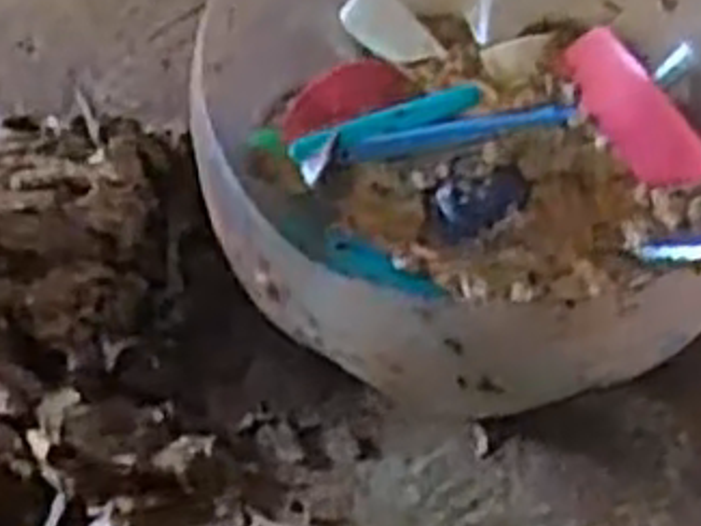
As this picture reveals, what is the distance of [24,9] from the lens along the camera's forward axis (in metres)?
0.72

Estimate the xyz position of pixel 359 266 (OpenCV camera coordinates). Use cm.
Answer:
(0.4, 0.1, 61.6)

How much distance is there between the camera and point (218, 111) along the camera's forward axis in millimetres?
634

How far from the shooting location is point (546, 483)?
600mm

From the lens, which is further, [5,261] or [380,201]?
[380,201]

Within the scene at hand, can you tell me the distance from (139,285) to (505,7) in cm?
23.4

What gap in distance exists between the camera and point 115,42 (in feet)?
2.32

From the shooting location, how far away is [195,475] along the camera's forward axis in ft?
1.94

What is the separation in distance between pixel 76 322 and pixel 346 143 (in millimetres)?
154

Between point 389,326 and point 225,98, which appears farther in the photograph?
point 225,98

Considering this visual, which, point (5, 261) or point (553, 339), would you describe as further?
point (5, 261)

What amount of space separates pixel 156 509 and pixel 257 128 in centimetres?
18.8

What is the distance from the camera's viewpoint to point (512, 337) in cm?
50.5

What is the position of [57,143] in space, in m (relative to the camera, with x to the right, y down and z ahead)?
(-0.133, -0.054, 0.618)

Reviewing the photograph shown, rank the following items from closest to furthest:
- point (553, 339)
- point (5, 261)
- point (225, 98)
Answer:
point (553, 339) → point (5, 261) → point (225, 98)

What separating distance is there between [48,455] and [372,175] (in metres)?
0.20

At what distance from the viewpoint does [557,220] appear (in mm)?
639

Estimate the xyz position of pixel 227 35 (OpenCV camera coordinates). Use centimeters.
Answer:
(-5.6, -10.4, 62.5)

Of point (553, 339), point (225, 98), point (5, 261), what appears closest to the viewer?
point (553, 339)

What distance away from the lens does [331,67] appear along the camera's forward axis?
671 millimetres

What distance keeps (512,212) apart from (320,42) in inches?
4.95

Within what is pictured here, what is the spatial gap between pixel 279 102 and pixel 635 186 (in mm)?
175

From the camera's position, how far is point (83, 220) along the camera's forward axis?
1.989 feet
